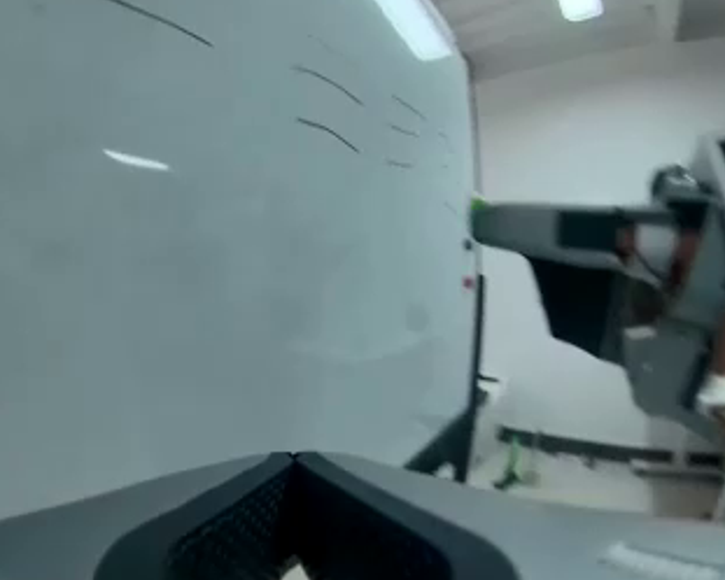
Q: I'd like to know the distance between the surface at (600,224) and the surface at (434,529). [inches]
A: 6 inches
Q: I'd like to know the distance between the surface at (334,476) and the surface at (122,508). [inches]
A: 2 inches
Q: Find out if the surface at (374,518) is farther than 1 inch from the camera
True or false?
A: true
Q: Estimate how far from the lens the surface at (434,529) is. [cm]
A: 6 centimeters
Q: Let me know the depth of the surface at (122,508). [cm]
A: 6 centimeters
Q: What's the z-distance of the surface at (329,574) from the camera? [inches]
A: 3 inches
